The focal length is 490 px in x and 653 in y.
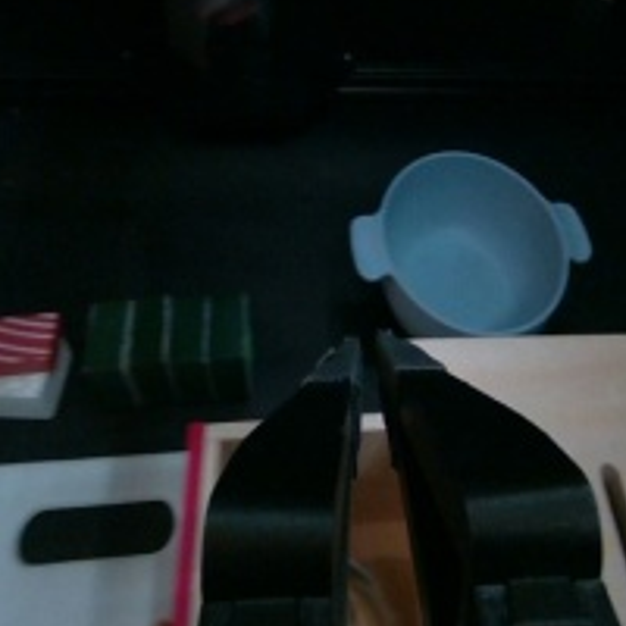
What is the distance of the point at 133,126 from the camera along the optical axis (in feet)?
1.537

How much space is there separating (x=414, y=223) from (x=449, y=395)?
301mm

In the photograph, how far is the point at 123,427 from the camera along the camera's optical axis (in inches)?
12.79

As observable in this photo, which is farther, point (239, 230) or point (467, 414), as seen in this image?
point (239, 230)

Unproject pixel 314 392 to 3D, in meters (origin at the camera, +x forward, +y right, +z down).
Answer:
(0.107, 0.000, 0.013)

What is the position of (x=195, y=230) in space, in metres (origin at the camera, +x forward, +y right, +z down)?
(0.413, -0.097, -0.052)

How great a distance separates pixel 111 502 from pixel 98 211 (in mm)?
200

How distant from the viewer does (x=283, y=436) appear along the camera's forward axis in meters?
0.091

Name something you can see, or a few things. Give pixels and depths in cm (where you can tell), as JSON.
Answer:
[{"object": "blue-grey bowl", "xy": [471, 242], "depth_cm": 39.6}, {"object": "dark green sushi roll", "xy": [158, 342]}]

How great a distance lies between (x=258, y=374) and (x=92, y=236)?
0.170 meters

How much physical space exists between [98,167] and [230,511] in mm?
426

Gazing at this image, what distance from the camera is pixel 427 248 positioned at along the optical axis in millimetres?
392

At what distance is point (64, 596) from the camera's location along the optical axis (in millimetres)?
273

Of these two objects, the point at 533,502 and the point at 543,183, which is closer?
the point at 533,502

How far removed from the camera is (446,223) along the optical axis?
1.306 ft

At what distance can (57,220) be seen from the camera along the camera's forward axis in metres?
0.412

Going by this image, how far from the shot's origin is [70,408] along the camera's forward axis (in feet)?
1.087

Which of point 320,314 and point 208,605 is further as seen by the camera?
point 320,314
